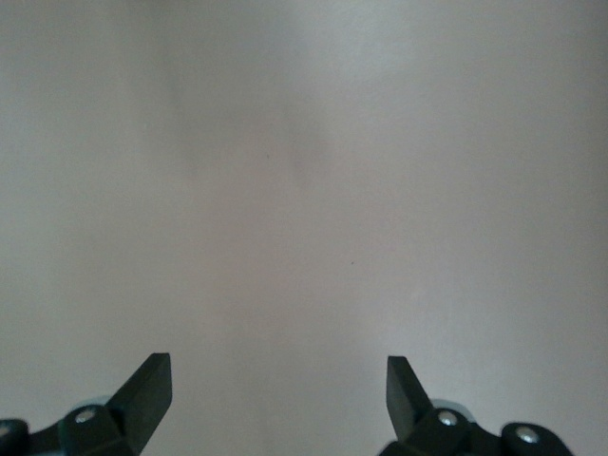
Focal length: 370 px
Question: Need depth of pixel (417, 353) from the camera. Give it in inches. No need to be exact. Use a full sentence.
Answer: Seen from the camera, pixel (417, 353) lies at a depth of 14 inches.

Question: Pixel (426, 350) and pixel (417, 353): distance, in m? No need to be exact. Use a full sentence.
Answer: Between pixel (426, 350) and pixel (417, 353), the distance is 0.01 metres.

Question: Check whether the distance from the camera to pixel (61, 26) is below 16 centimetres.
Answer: no

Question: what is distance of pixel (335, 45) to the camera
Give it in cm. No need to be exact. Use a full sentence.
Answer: Looking through the camera, pixel (335, 45) is about 33 centimetres away.

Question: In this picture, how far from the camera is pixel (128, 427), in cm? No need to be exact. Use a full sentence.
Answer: In camera coordinates, pixel (128, 427) has a depth of 11 centimetres.

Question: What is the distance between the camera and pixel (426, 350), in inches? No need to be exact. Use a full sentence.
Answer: Pixel (426, 350) appears at a camera distance of 14 inches.

